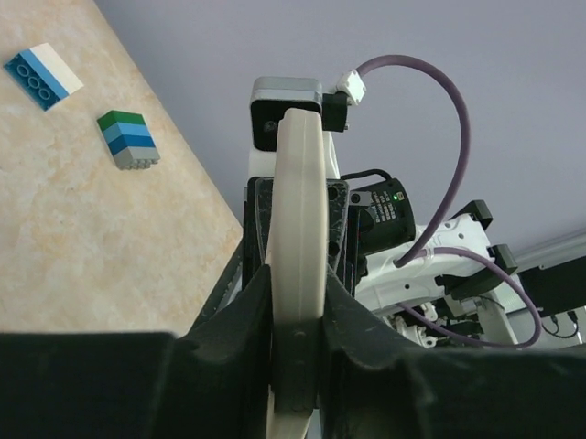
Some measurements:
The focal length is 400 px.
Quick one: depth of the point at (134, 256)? 53.2 cm
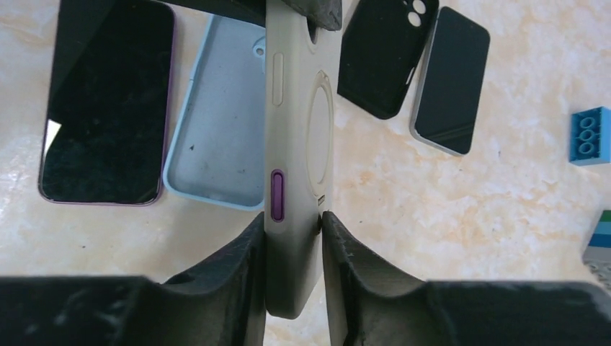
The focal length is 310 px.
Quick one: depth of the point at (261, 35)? 25.3 cm
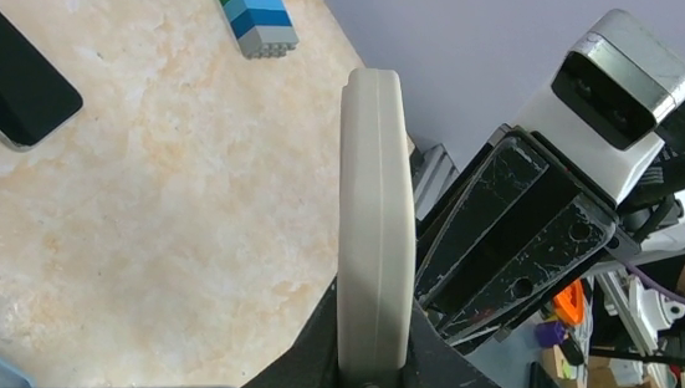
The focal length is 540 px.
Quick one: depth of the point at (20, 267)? 36.2 cm
